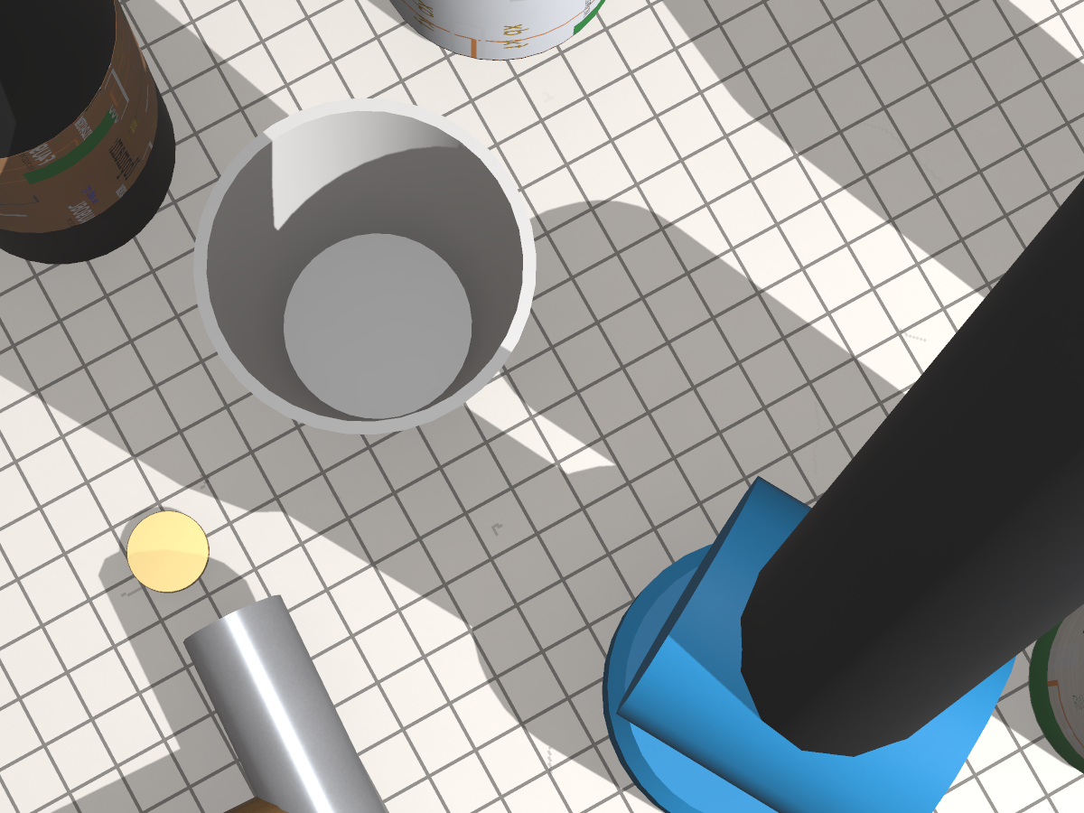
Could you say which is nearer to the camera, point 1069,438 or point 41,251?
point 1069,438

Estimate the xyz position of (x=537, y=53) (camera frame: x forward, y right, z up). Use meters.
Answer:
(0.681, -0.001, 0.093)

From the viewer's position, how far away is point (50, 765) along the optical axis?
2.156ft

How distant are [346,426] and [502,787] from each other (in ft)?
0.403

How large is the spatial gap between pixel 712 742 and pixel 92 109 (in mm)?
194

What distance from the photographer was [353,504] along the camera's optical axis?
66.8 cm

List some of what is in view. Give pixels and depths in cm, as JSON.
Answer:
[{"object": "coin", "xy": [167, 551], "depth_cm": 66.3}]

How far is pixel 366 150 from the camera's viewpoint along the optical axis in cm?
61.9

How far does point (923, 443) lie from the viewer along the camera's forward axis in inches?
15.19

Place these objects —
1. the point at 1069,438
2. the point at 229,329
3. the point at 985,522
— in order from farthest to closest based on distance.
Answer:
the point at 229,329
the point at 985,522
the point at 1069,438

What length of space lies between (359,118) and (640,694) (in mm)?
164

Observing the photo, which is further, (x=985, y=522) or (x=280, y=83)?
(x=280, y=83)

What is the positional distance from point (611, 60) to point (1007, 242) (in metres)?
0.115

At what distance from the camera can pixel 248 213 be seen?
2.013 ft

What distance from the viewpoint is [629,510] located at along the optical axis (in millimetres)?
670

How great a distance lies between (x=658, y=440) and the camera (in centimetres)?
67.3

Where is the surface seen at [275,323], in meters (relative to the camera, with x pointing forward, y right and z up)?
(0.660, -0.068, 0.021)

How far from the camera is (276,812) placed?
2.079 feet
